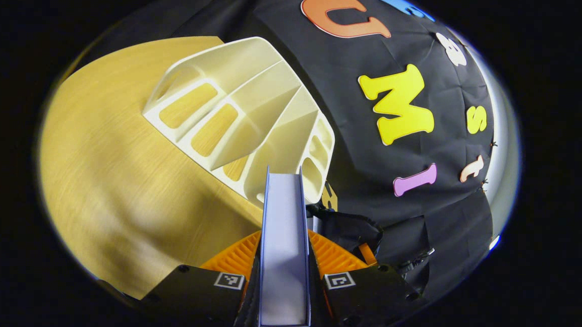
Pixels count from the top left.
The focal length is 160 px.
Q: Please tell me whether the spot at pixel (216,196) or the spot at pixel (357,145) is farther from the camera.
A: The spot at pixel (357,145).
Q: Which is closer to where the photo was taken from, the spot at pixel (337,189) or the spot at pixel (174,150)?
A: The spot at pixel (174,150).
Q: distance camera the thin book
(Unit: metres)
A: About 0.134 m.
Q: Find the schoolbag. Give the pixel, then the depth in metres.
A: I can't spot any schoolbag.
